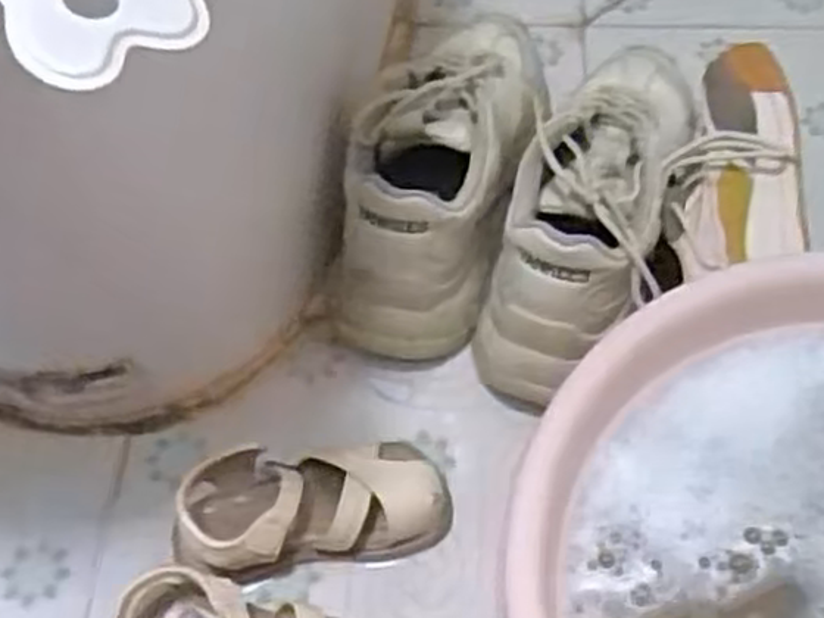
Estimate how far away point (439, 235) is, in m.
0.684
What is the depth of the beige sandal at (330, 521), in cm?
61.4
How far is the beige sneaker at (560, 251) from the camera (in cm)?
69.8
